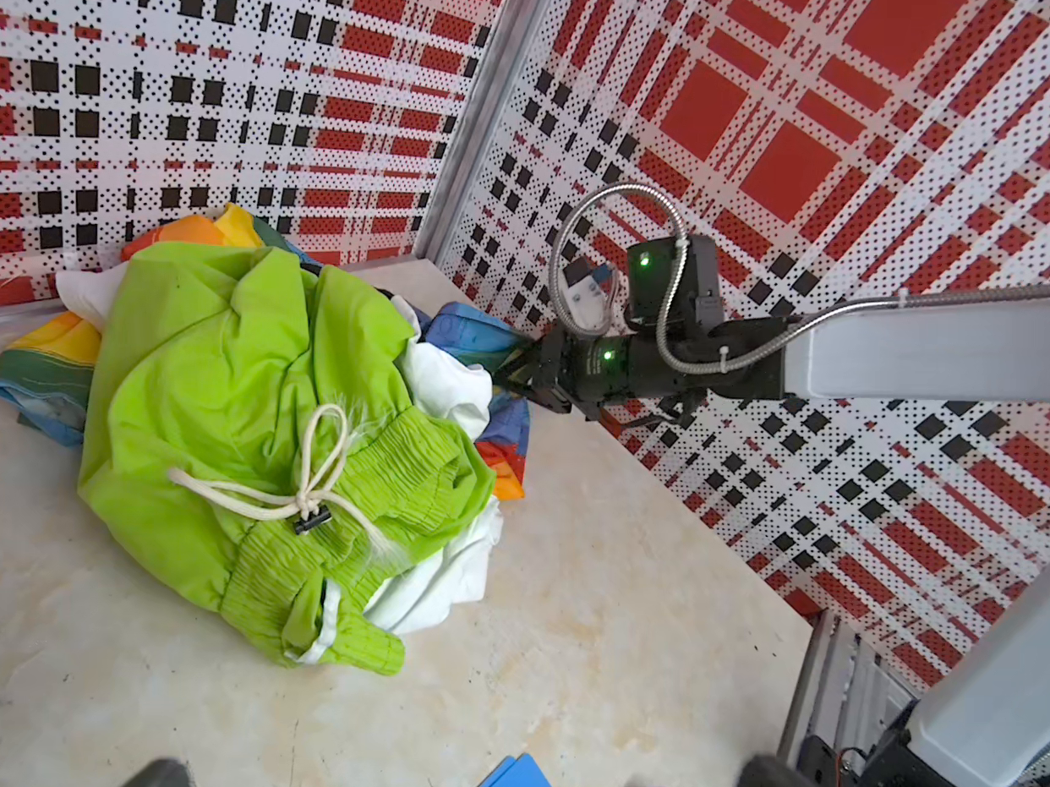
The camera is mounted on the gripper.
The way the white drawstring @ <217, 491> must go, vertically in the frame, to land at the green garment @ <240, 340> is up.
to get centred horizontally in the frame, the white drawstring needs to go right.
